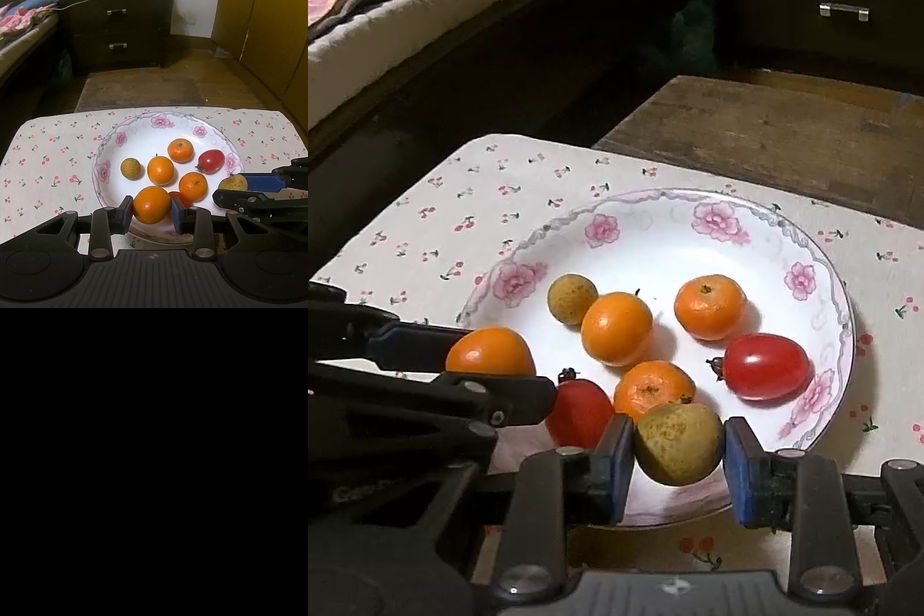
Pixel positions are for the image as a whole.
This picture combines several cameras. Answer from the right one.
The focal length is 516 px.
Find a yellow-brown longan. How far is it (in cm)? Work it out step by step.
Location: (680, 444)
Opposite edges: (678, 401), (678, 486)
Apparent size = 486 − 401 = 85 px
True size ≈ 2.4 cm
Distance = focal length × true size ÷ apparent size = 516 × 2.4 ÷ 85 = 14.6 cm
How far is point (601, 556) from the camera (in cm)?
19.6
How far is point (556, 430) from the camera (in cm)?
20.6
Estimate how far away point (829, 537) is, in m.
0.07
